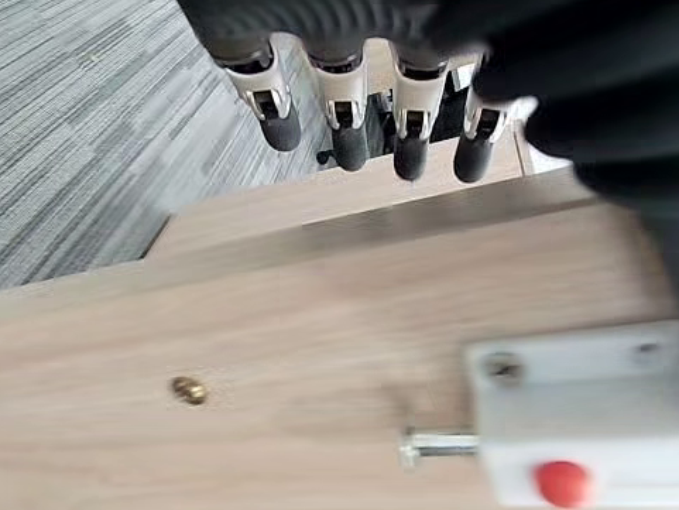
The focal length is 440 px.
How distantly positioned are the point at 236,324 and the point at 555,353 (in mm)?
78

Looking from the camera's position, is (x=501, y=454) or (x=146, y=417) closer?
(x=501, y=454)

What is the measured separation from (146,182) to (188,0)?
1000mm

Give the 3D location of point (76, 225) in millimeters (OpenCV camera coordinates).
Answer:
(-472, -52, 855)

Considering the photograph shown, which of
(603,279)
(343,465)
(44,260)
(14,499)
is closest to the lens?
(603,279)

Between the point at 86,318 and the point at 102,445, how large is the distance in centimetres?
5.4

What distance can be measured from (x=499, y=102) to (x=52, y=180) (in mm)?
946

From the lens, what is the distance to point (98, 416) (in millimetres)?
147

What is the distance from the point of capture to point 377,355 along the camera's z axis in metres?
0.109

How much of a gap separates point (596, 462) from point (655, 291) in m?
0.041

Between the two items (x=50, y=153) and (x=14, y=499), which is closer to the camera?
(x=14, y=499)

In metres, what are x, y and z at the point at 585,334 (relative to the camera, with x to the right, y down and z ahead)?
(0.053, 0.017, 0.091)

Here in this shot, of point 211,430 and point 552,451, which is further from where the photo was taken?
point 211,430

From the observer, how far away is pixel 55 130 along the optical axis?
2.833 ft

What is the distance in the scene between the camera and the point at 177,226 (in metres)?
1.003

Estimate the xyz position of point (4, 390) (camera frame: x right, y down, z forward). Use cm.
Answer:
(-10.7, 4.4, 15.1)

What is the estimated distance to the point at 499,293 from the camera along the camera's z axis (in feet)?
0.305

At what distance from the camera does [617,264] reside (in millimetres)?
84

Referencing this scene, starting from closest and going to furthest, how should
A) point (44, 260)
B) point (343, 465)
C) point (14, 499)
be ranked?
1. point (343, 465)
2. point (14, 499)
3. point (44, 260)

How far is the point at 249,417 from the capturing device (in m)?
0.132

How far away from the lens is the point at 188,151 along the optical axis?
1.119m

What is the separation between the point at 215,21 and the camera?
3.39 inches
